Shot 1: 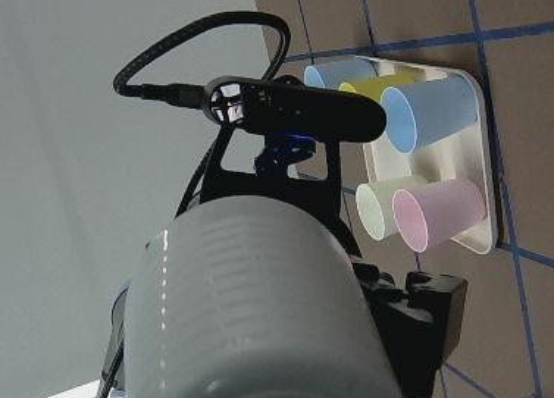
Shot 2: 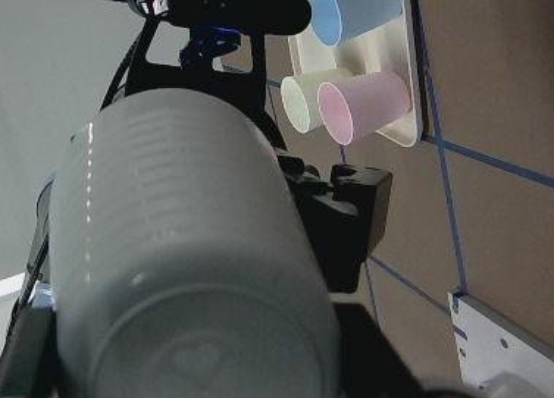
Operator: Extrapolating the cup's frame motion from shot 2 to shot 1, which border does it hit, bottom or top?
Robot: bottom
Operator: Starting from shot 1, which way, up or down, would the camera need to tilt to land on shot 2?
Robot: down
